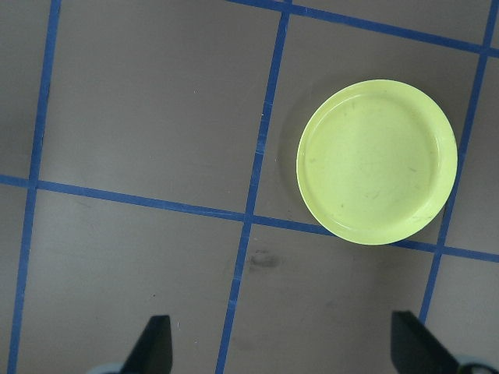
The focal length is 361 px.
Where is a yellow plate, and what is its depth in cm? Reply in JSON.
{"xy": [377, 163], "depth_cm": 41.9}
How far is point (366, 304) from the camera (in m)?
0.443
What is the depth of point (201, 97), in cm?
40.0
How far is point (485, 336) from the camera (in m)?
0.458
